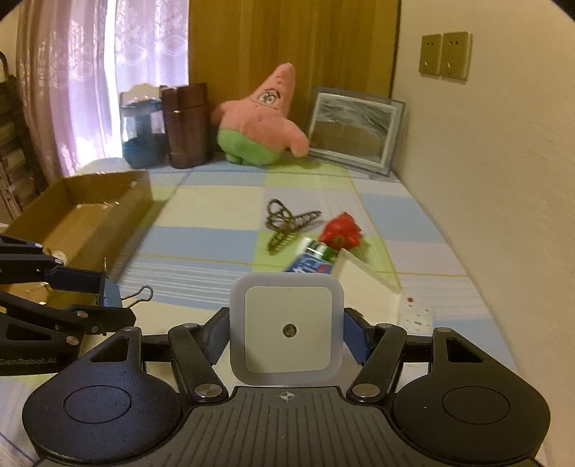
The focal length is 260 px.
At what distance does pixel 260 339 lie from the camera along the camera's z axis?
0.122 metres

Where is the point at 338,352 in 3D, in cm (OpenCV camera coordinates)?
(2.6, 5.2, 12.6)

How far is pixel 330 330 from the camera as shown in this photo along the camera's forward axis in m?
0.128

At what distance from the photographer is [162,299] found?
0.270m

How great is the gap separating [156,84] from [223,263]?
4.706 feet

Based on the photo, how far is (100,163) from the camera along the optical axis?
2.030 feet

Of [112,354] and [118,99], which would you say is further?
[118,99]

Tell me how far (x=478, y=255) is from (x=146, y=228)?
0.485 metres

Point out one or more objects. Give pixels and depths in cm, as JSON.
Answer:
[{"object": "white night light", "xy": [286, 334], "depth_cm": 12.6}, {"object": "cardboard box", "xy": [83, 212], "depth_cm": 40.3}, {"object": "plush star", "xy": [262, 122], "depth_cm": 49.9}, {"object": "counter", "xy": [201, 244], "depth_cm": 34.9}]

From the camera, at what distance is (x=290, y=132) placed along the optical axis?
518 mm

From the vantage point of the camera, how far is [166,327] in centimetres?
24.1

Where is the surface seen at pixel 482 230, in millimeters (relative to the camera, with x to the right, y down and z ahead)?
(263, -24, 291)

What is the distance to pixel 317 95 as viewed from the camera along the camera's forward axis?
556 millimetres

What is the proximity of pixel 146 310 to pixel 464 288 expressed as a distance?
15.09 inches

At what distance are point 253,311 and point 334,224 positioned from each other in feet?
0.729

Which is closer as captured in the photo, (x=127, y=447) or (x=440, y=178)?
(x=127, y=447)

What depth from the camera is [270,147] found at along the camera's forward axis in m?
0.526

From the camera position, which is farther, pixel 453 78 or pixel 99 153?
pixel 99 153
